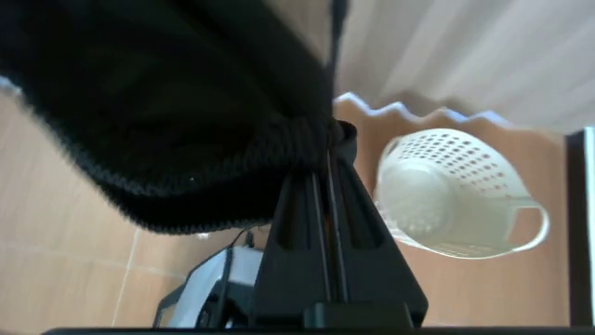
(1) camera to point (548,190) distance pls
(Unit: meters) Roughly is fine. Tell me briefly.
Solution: The depth at point (548,190) is 1.17 m.
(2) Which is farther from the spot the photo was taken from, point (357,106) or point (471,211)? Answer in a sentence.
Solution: Out of point (357,106) and point (471,211), the one further from the camera is point (357,106).
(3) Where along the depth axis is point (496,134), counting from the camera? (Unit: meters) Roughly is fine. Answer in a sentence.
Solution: The estimated depth of point (496,134) from the camera is 1.25 m.
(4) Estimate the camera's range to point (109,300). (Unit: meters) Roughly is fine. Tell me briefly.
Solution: Point (109,300) lies at roughly 1.16 m from the camera.
